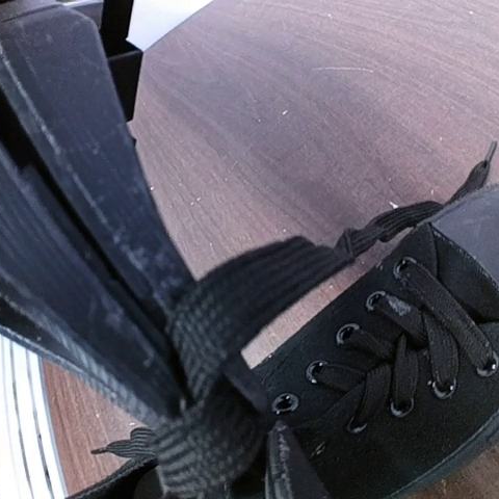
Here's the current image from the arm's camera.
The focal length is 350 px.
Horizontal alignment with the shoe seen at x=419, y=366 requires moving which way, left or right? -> right
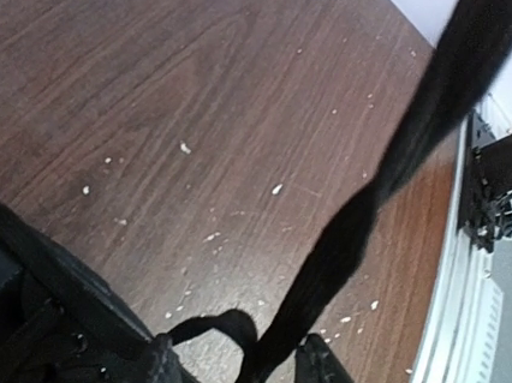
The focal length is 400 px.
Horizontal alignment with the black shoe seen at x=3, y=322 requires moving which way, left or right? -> left
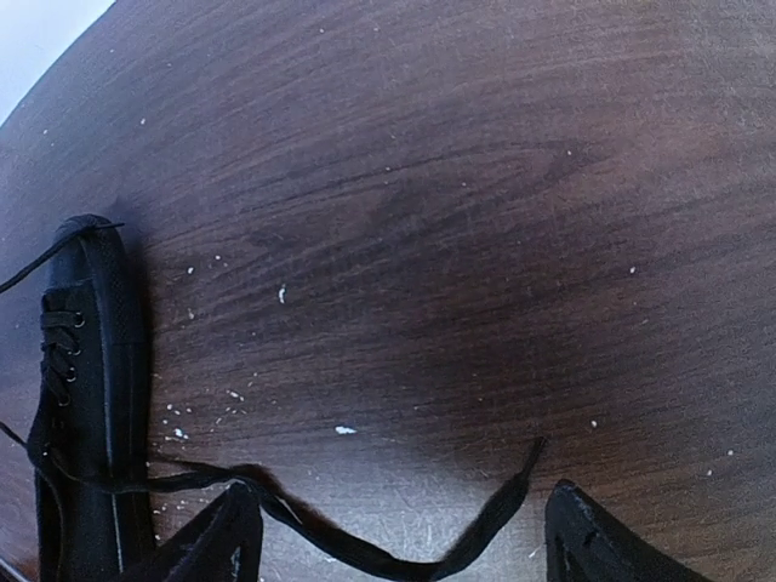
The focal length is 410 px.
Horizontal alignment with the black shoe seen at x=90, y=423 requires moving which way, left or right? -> left
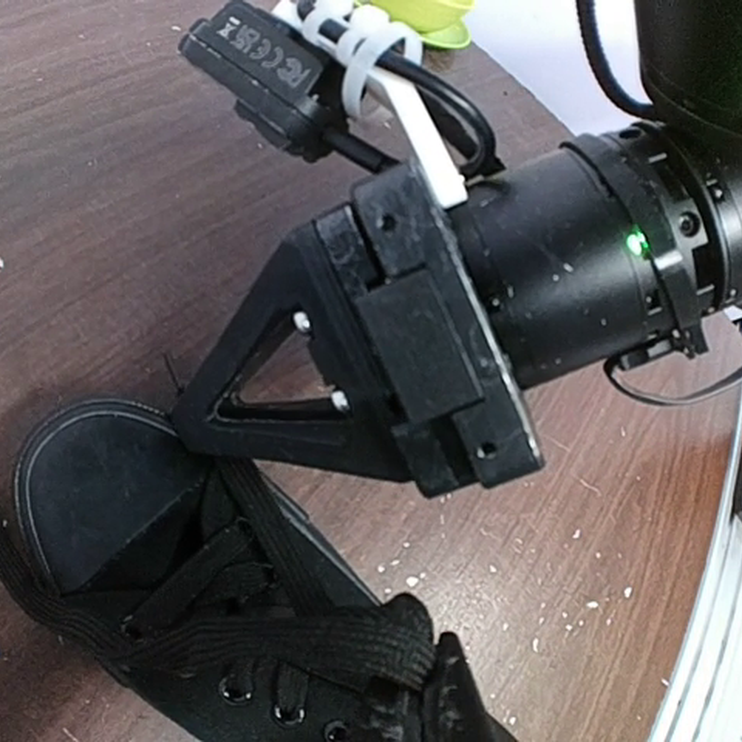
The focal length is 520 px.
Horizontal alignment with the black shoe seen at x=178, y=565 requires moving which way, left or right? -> left
